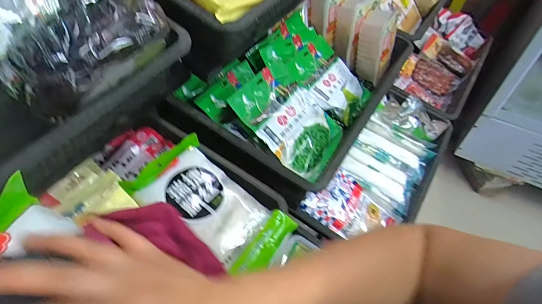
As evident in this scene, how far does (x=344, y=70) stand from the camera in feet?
2.840

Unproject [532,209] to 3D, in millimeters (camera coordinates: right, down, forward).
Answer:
(1277, 279, 1579)

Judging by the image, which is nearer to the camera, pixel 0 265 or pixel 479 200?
pixel 0 265

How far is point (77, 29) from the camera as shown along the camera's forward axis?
12.93 inches

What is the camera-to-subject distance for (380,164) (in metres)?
0.957

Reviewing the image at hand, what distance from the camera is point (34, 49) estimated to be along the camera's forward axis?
32.0 centimetres

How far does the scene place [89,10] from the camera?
33.7cm

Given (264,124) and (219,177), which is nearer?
(219,177)

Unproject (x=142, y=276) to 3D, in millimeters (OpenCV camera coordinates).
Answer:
(-89, 86, 225)

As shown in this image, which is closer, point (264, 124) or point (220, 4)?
point (220, 4)

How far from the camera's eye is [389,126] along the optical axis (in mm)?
1013

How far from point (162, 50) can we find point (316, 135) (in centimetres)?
36.2

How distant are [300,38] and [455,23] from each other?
33.23 inches

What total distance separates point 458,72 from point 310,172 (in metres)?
0.955

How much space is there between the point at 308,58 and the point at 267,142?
30.6 centimetres

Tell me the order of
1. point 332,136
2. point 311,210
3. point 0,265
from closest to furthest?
1. point 0,265
2. point 332,136
3. point 311,210

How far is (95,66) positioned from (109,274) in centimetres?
20.3

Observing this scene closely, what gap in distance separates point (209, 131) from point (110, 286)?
0.454 m

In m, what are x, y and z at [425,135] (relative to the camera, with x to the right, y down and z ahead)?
(0.489, -0.053, 1.023)

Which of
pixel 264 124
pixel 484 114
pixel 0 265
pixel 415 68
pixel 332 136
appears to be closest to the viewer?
pixel 0 265

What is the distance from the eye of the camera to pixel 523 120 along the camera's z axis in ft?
4.585

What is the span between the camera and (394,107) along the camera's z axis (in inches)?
41.94

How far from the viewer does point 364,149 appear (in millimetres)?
968
